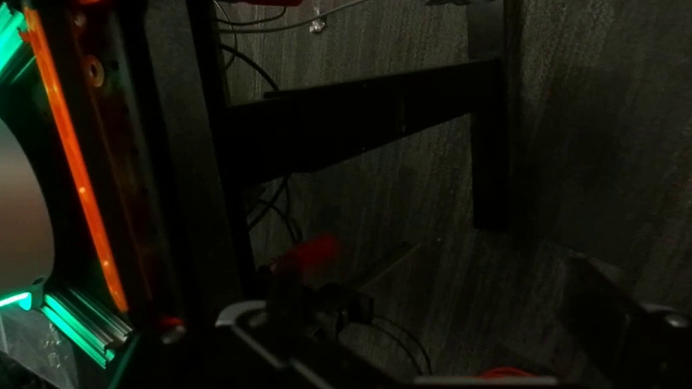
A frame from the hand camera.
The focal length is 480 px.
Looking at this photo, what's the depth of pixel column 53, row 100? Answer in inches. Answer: 11.2 in from the camera.
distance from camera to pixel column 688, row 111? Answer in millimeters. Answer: Around 832 mm.
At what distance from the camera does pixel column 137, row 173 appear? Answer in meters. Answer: Roughly 0.303 m.
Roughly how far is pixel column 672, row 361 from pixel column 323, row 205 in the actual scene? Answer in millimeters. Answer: Best guess: 1270 mm.
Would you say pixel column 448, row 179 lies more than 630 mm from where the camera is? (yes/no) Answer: Yes.
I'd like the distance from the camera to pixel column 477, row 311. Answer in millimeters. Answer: It's 1172 mm away.
